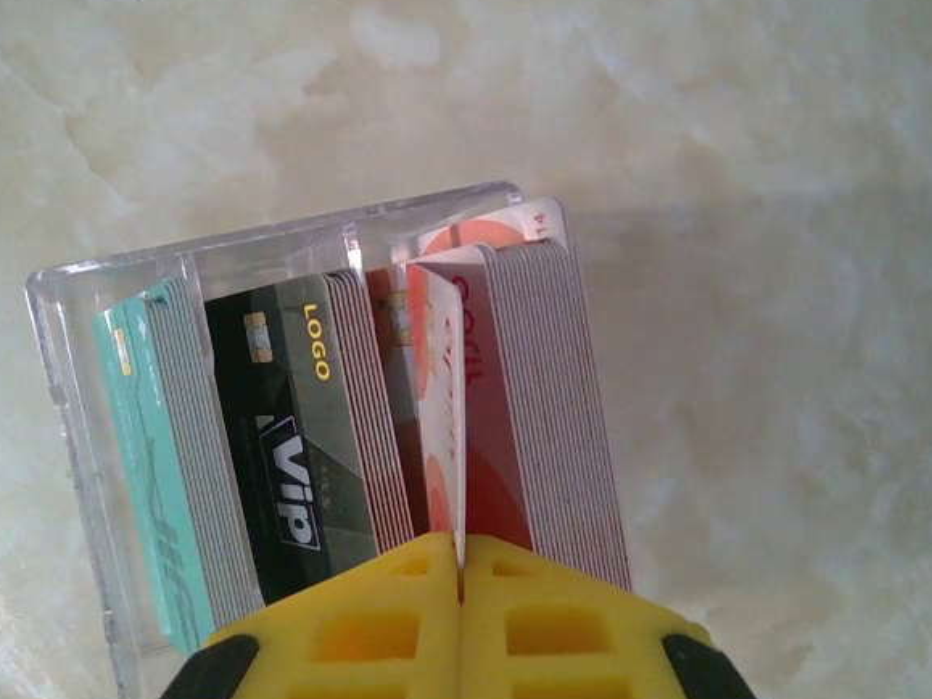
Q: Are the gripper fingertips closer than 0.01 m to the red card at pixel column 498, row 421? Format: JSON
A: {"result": false}
